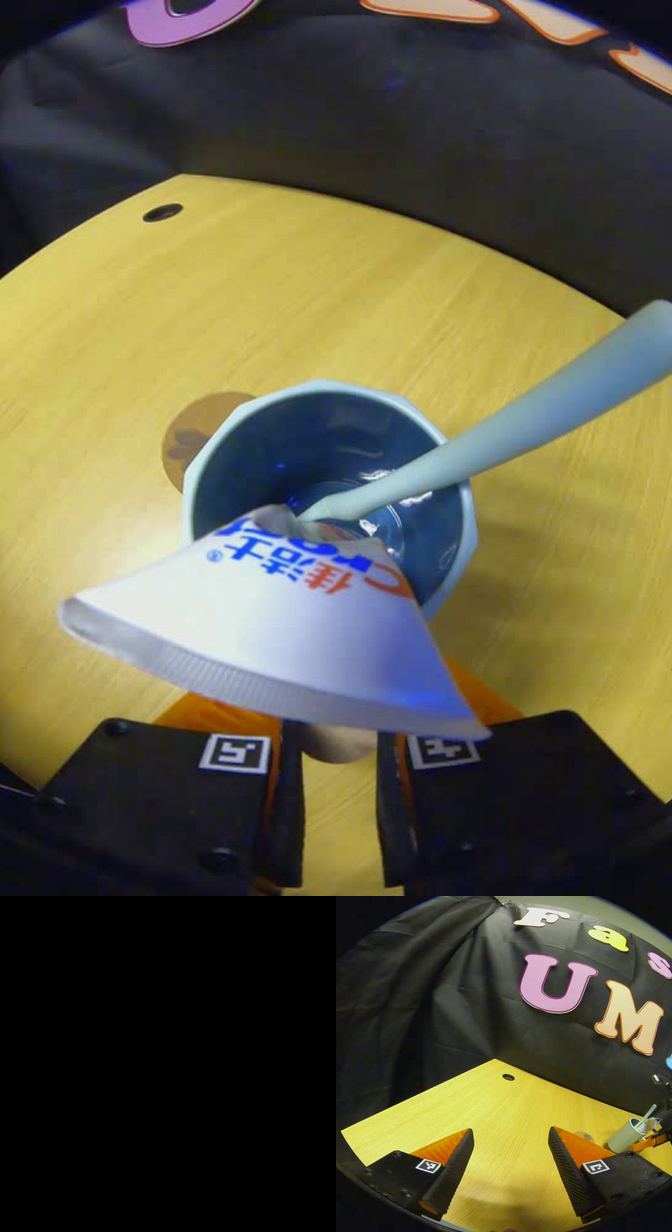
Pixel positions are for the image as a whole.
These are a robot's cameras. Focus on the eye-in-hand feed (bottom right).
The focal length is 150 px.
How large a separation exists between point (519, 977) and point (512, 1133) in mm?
685

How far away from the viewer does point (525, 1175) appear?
0.206 m

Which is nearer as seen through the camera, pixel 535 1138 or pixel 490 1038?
pixel 535 1138

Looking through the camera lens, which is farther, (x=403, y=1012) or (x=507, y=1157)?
(x=403, y=1012)

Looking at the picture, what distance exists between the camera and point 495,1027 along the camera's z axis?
2.268 feet

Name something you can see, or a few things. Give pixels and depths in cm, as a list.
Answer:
- cup (625, 1136): 25.3 cm

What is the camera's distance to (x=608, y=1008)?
0.480m

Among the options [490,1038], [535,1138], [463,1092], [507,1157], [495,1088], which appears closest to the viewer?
[507,1157]

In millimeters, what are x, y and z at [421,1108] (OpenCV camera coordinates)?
(-207, 123, 316)

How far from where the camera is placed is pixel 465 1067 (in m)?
0.761

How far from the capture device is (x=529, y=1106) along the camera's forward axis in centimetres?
45.3

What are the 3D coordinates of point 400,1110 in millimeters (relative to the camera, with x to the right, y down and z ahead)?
(-251, 124, 279)

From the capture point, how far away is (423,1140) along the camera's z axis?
0.232m

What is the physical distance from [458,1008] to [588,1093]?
0.802 m

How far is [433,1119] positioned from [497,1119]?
16.2 centimetres

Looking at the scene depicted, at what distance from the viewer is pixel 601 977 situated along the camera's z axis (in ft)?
1.465

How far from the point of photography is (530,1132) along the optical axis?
0.336 metres

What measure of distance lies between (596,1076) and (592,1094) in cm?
10.7
